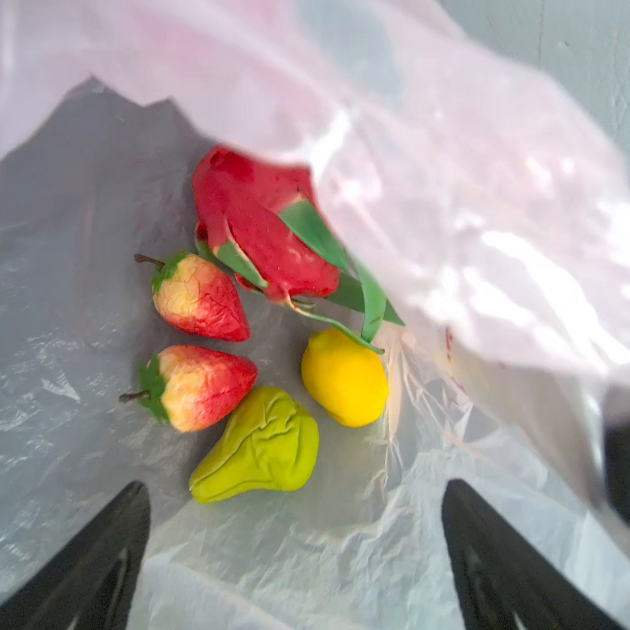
<question>Position of the lemon w.r.t. the fingertips, camera axes x right, y forward, z up, in centimeters.</question>
<answer>(3.6, 16.9, 0.1)</answer>
